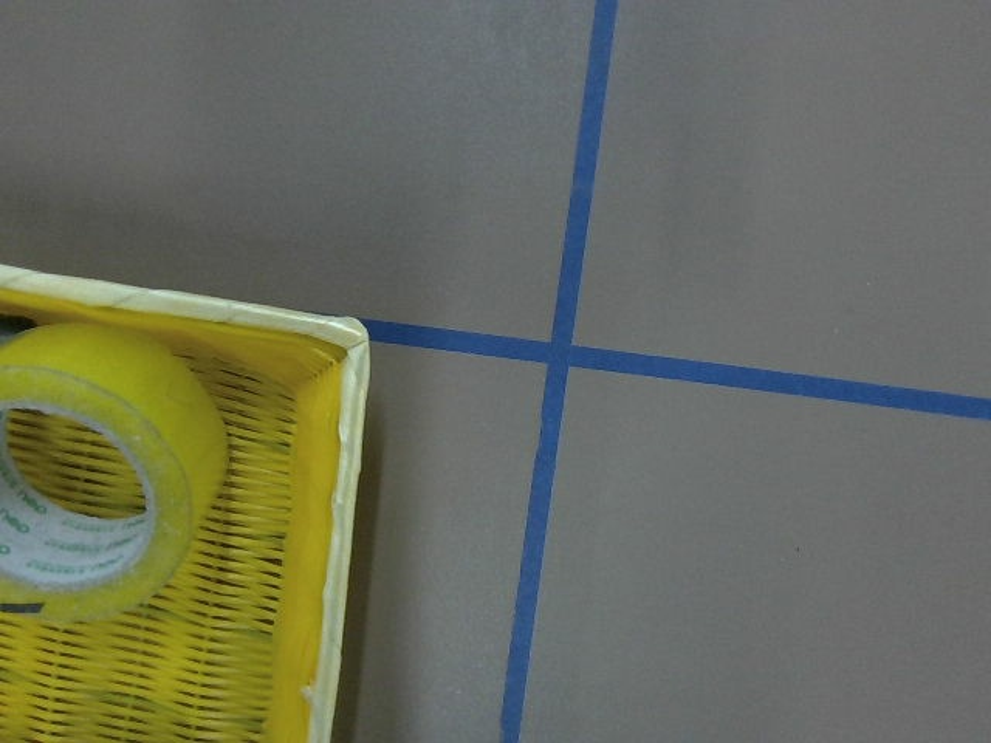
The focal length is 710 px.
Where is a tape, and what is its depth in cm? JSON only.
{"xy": [70, 565], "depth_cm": 29.7}
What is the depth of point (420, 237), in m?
0.338
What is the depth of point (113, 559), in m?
0.295
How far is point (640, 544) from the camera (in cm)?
34.4
